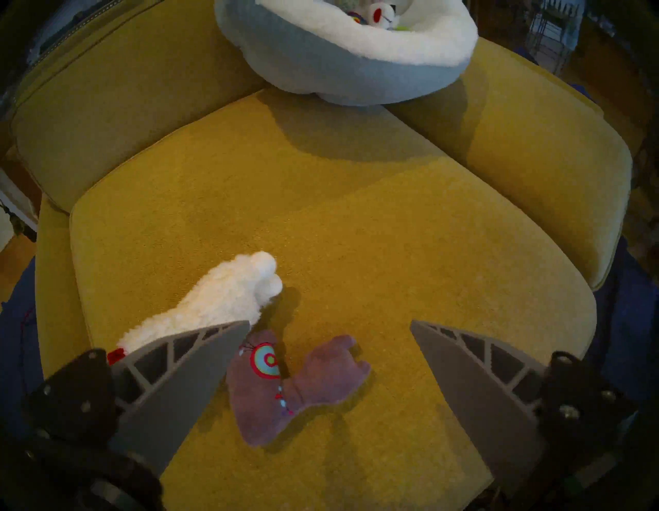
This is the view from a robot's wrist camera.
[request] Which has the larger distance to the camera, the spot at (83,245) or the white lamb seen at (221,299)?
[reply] The spot at (83,245).
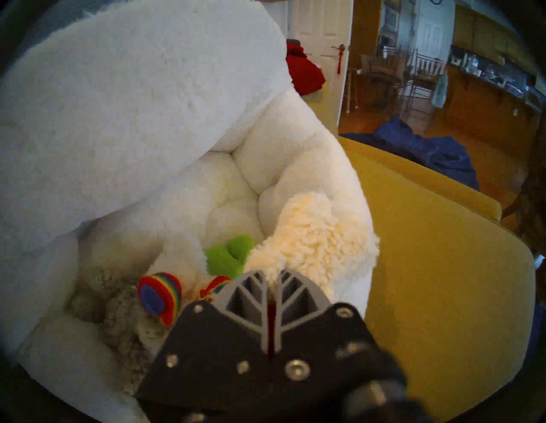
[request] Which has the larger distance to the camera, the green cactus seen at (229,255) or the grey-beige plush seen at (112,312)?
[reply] The green cactus.
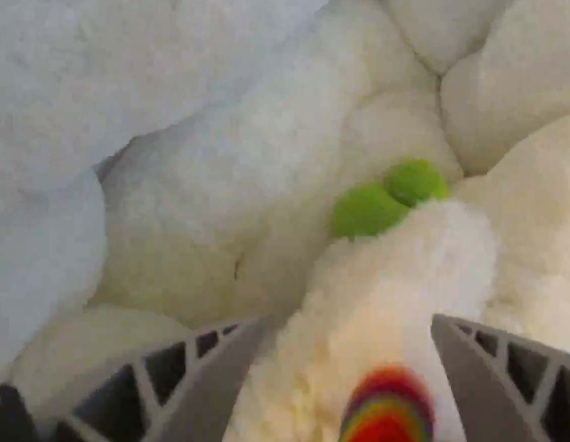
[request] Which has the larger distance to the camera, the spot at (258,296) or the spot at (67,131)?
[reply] The spot at (258,296).
